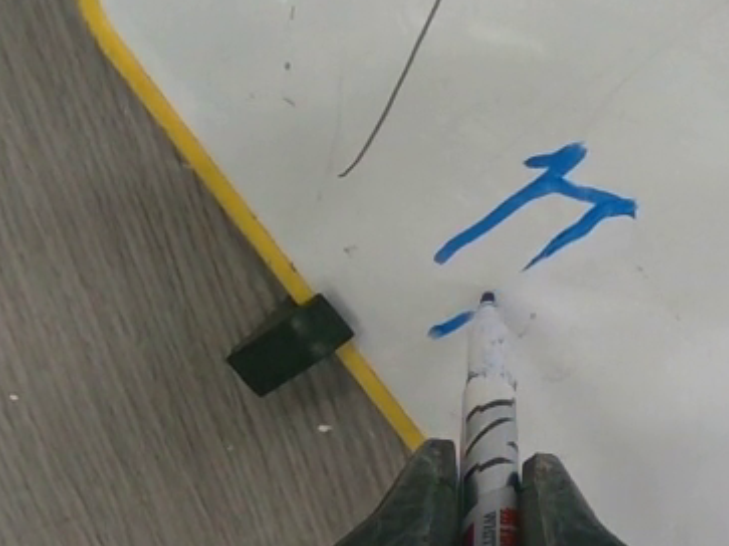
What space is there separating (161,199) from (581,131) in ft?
0.377

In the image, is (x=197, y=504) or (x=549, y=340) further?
(x=197, y=504)

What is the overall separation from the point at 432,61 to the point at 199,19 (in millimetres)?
58

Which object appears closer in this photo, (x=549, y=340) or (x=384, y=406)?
(x=549, y=340)

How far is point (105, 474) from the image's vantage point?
0.235 metres

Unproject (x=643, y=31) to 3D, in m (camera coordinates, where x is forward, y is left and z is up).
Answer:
(0.157, -0.051, 0.044)

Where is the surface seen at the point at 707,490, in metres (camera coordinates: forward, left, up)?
(0.194, -0.082, -0.052)

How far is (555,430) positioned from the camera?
21.1cm

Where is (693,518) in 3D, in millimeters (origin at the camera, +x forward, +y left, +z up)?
(201, -81, -61)

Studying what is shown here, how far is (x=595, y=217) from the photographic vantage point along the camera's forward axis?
0.179 m

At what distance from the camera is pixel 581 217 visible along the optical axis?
7.13 inches

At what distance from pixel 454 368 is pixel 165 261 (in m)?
0.080

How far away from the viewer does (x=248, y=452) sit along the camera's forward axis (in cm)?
24.2

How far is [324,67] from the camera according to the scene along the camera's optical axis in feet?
0.649

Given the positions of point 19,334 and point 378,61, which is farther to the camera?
point 19,334

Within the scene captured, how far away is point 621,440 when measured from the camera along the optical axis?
0.201 meters

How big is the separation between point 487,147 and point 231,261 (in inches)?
3.36

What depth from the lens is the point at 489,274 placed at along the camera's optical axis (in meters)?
0.200

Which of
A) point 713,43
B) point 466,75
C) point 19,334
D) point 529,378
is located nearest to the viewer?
point 713,43

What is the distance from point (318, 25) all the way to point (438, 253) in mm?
56

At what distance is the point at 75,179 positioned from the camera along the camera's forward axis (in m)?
0.234

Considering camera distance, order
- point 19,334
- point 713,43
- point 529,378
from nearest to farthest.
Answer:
point 713,43 < point 529,378 < point 19,334

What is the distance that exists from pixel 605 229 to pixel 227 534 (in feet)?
0.441
